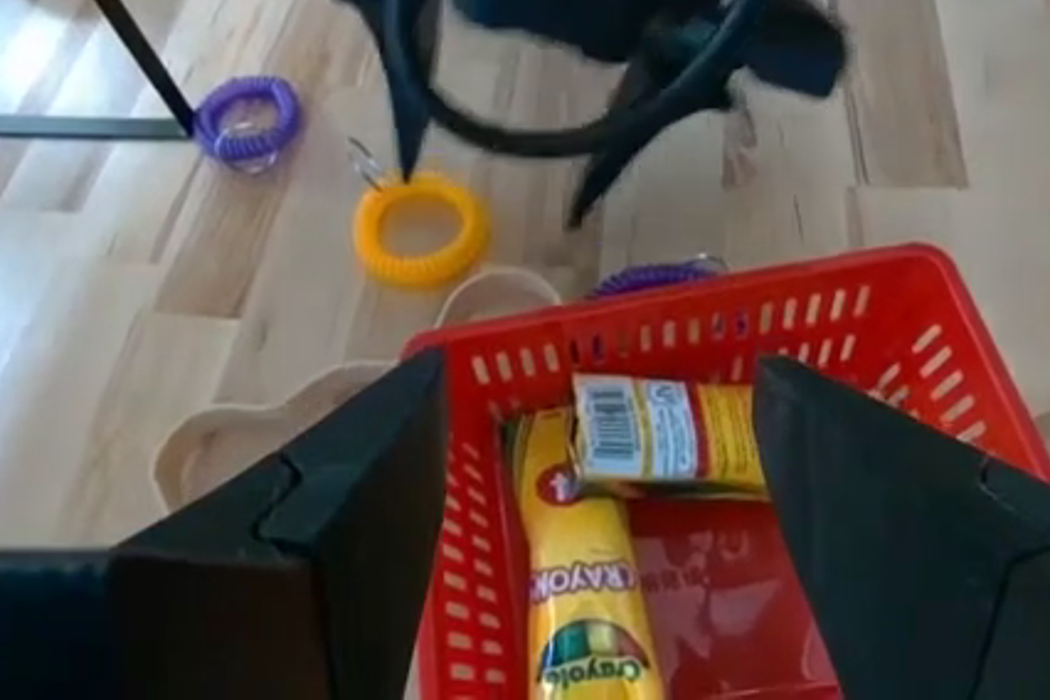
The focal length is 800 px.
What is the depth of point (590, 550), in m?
0.205
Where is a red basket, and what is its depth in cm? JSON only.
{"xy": [733, 597], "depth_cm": 22.7}
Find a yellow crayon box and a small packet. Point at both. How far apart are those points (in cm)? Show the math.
Yellow crayon box: at (582, 602), depth ~ 19.4 cm
Small packet: at (659, 427), depth ~ 21.8 cm
Offset in the image plane ~ 4.4 cm
Depth offset = 21.8 - 19.4 = 2.4 cm
Straight-line distance = sqrt(offset in the image plane**2 + depth offset**2) = sqrt(4.4**2 + 2.4**2) = 5.0 cm
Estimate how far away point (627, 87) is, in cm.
25.9
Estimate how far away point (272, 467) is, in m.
0.074
